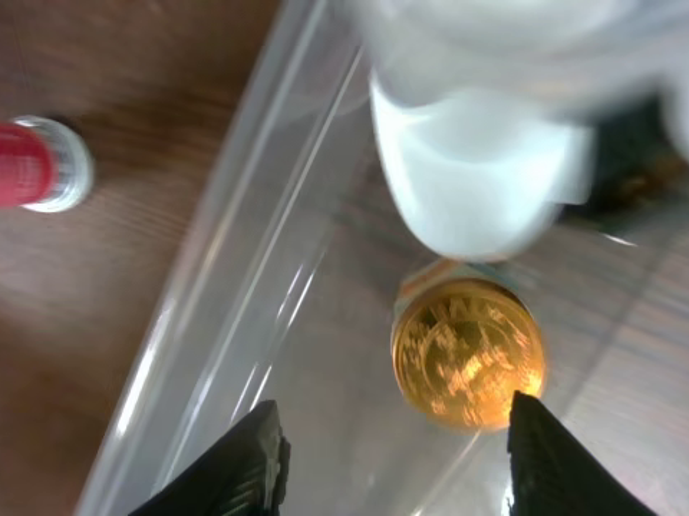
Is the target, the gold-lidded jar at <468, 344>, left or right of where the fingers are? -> right
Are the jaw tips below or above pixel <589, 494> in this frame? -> above
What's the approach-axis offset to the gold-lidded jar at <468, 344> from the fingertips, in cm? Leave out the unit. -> 2.7
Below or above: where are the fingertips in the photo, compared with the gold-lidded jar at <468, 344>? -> below
